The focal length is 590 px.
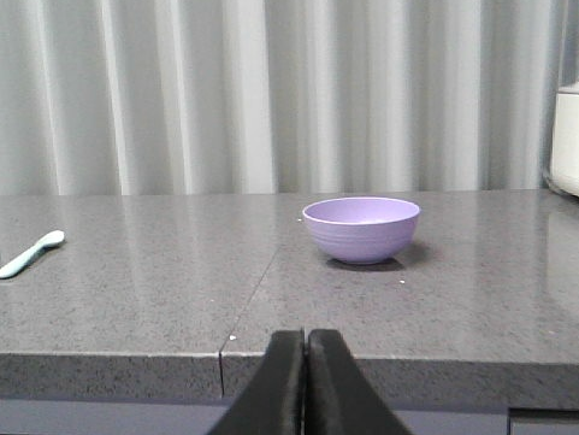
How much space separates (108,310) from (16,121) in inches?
29.43

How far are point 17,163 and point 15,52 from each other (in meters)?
0.210

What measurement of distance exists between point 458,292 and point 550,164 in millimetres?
513

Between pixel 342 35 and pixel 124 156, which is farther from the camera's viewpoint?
pixel 124 156

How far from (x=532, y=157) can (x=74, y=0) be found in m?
0.866

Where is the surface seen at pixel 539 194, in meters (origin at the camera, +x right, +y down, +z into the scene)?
(0.416, -0.038, 0.986)

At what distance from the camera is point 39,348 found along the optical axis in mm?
508

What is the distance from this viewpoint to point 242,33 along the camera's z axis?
1.060 m

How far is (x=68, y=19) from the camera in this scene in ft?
3.633

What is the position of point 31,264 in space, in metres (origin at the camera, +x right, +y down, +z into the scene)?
(-0.311, 0.057, 0.740)

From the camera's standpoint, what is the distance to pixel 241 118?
43.63 inches

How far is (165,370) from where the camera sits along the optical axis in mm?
487

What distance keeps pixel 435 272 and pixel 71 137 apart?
2.613 ft

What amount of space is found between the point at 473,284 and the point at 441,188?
52.1 centimetres

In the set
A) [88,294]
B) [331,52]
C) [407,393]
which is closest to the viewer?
[407,393]

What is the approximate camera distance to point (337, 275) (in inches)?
25.26

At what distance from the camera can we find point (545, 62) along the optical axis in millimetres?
995

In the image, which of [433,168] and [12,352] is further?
[433,168]

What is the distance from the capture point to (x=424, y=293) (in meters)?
0.581

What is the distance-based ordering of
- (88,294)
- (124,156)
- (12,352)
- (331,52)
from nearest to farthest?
(12,352) < (88,294) < (331,52) < (124,156)

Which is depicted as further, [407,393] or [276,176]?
[276,176]

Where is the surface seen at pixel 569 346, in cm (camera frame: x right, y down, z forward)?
(21.9, 10.1, 46.2)

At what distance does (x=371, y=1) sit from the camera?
3.383 ft
